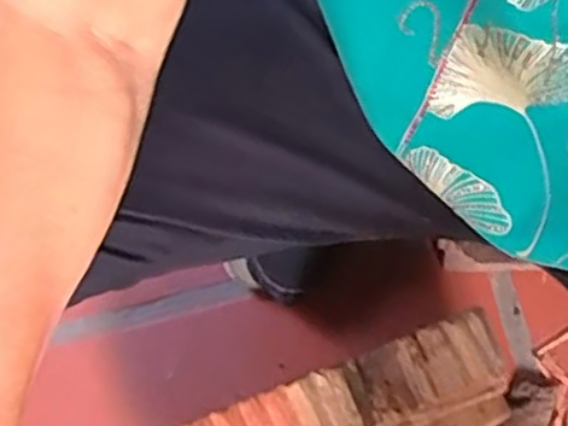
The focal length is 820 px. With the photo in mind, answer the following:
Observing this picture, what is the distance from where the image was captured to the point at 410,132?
0.341 metres

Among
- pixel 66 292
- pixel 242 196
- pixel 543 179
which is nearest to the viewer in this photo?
pixel 543 179

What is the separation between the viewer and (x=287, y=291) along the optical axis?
65.5cm

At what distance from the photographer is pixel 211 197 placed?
16.50 inches

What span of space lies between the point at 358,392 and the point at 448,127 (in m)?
0.185

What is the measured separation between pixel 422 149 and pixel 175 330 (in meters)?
0.414

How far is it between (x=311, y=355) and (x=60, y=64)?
1.313 ft

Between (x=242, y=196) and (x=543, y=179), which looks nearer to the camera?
(x=543, y=179)

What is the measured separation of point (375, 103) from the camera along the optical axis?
13.04 inches

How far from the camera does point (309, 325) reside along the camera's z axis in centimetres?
68.4

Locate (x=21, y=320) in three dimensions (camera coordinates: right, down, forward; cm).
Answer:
(-10.4, 4.3, 34.0)

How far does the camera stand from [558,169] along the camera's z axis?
315 millimetres

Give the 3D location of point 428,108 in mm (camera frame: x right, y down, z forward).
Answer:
(59, -43, 328)

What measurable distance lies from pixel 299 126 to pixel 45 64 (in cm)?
14.6

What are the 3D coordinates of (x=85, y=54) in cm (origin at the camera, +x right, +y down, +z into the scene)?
(-7.8, -6.3, 33.8)

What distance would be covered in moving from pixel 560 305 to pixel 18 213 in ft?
1.535

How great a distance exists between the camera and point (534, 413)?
2.072 feet

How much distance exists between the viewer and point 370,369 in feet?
1.516

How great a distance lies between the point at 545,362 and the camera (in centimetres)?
64.2

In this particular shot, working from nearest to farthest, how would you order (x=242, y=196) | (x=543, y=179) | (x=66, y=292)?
1. (x=543, y=179)
2. (x=66, y=292)
3. (x=242, y=196)

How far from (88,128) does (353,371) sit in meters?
0.208
